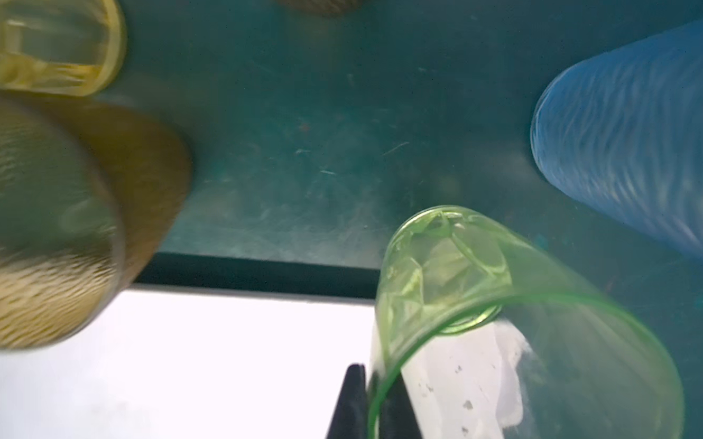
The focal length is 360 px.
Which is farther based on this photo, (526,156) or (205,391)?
(205,391)

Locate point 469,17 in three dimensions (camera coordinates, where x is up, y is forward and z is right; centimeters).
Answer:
(8.9, 16.0, 5.6)

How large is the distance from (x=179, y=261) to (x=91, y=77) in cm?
8.9

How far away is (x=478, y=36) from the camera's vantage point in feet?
0.53

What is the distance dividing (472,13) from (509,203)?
0.290 feet

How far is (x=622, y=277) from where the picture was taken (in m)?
0.19

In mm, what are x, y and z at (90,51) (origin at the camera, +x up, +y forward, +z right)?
(69, 153, -114)

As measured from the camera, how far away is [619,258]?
0.620ft

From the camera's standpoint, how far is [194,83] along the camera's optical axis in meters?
0.17

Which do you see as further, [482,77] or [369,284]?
[369,284]

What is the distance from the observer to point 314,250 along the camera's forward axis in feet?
0.61

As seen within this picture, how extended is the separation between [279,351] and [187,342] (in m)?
0.05

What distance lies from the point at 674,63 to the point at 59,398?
298mm

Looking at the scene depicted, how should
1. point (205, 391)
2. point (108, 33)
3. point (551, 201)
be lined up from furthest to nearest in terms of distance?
point (205, 391) → point (551, 201) → point (108, 33)

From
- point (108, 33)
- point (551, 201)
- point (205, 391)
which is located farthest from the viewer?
point (205, 391)

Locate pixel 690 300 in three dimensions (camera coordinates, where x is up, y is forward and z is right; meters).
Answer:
(-0.041, 0.195, 0.188)

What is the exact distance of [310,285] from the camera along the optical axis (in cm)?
19.0

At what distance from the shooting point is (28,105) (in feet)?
0.31

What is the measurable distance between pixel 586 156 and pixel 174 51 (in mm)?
183

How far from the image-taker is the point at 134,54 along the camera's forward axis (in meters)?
0.16

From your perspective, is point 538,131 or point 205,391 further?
point 205,391

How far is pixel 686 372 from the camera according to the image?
0.677 ft

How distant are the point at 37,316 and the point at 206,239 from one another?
0.07 meters
